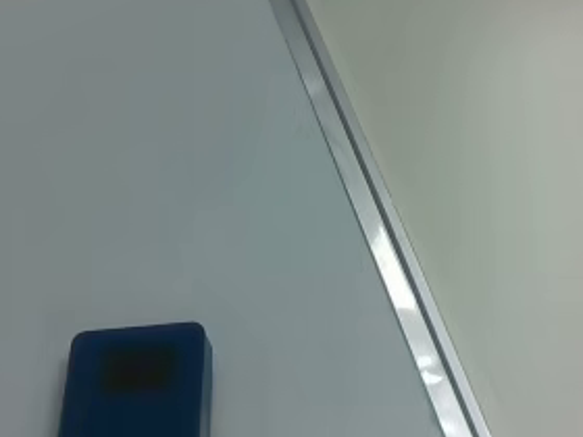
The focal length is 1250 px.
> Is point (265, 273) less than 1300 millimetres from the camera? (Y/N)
Y
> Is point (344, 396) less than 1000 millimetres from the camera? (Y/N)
Y
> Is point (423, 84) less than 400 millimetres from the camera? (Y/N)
N
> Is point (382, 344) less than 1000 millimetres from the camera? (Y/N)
Y
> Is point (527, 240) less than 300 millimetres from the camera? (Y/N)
N
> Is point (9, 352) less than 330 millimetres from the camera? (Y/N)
N
